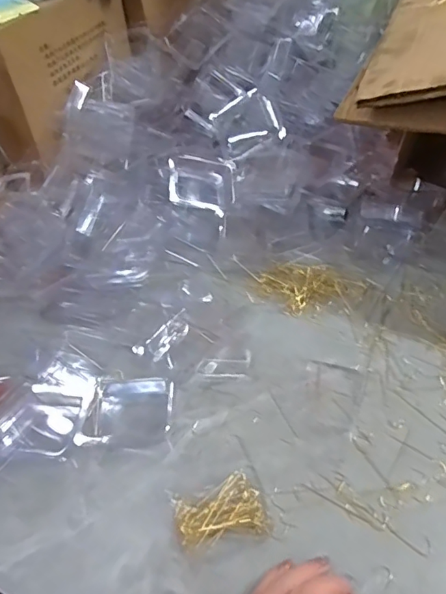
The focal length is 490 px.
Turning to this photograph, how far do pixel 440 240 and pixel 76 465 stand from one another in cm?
49.2

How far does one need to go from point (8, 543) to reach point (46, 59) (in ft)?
1.83

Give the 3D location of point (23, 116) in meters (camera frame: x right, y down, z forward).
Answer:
(-0.249, -0.225, 0.582)

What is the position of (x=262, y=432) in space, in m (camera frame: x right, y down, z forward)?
(0.035, 0.122, 0.453)

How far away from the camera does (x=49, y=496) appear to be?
16.67 inches

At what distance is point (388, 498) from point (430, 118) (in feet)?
1.14

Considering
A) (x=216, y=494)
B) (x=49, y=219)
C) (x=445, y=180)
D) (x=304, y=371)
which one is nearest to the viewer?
(x=216, y=494)

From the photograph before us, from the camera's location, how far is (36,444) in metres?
0.44

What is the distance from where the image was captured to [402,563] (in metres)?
0.37

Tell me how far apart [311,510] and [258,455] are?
61 mm

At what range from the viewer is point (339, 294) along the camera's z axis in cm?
56.2

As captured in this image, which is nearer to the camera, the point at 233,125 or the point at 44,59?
the point at 44,59

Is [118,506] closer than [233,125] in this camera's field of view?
Yes

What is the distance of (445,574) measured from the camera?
0.37 meters

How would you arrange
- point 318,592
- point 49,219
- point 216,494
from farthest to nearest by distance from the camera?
point 49,219 > point 216,494 > point 318,592

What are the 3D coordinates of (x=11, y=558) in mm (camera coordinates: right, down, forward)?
(-170, 209, 397)

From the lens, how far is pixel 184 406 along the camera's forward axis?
0.48 metres

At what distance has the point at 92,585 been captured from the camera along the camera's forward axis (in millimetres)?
376

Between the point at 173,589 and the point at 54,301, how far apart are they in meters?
0.32

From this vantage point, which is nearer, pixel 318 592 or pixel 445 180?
pixel 318 592

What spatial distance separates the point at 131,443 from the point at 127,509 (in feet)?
0.19

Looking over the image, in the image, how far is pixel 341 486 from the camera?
0.41 metres

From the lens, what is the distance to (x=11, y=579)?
0.39m
